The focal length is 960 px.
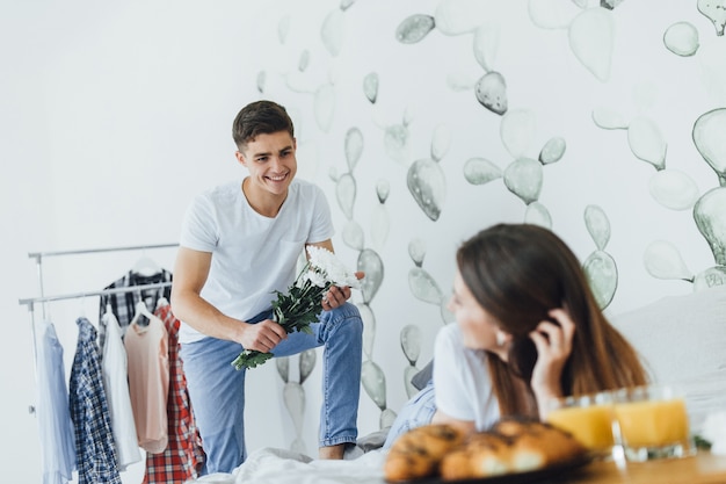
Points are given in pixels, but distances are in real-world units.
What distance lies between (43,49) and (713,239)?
341 centimetres

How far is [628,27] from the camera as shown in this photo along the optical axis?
258 cm

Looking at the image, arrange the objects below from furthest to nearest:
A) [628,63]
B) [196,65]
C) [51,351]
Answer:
[196,65] > [51,351] > [628,63]

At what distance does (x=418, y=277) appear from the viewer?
319 cm

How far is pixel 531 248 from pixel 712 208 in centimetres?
136

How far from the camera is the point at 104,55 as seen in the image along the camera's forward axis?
443 cm

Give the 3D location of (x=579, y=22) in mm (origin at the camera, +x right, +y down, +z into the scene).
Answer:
(600, -608, 2676)

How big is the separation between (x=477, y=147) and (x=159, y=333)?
4.50ft

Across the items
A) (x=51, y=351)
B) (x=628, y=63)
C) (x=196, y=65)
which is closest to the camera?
(x=628, y=63)

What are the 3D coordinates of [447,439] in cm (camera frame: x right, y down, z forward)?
(9, 21, 102)

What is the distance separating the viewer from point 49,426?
10.6ft

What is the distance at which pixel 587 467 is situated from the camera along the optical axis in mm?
1061

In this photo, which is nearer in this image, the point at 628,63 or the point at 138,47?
the point at 628,63

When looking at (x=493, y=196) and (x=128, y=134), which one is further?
(x=128, y=134)

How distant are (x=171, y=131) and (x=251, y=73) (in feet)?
1.76

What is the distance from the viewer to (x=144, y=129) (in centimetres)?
425

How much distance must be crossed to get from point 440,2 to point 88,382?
175cm

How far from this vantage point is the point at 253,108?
111 inches

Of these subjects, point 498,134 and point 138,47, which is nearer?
point 498,134

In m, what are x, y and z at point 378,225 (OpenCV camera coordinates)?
(0.05, -0.06, 3.33)

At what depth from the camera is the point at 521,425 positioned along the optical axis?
3.25 ft

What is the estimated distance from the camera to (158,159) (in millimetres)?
4176

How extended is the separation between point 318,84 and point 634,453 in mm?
2637
